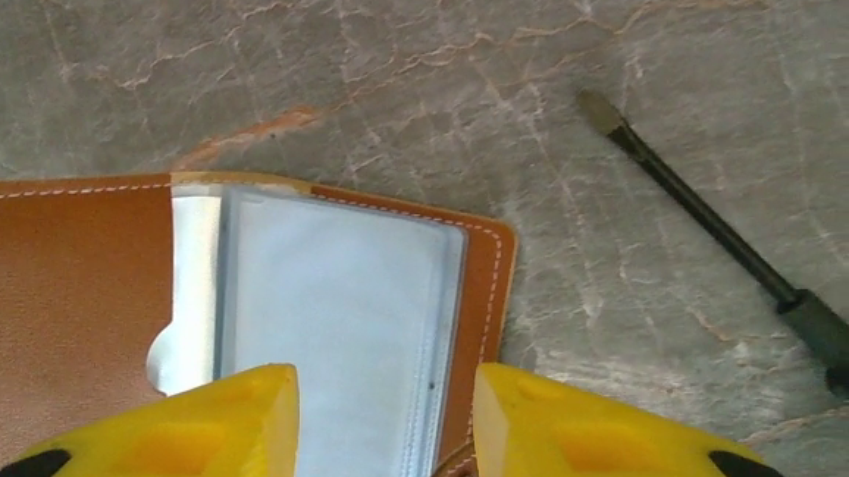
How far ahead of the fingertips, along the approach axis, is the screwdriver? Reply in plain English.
The along-axis distance from the fingertips to the screwdriver works out to 2.9 cm.
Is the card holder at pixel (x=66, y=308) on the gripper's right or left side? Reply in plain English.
To center on the card holder at pixel (x=66, y=308), the arm must translate left.
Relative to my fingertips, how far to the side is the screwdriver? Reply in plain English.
The lateral move that lines the hand up with the screwdriver is 9.2 cm to the right.
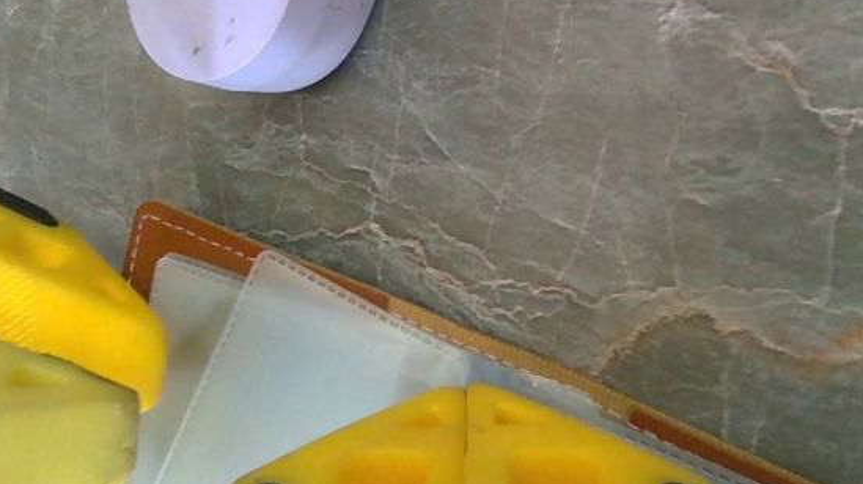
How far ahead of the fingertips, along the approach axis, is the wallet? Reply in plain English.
The along-axis distance from the fingertips to the wallet works out to 2.1 cm.
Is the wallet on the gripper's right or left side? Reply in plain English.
To center on the wallet, the arm must translate left.
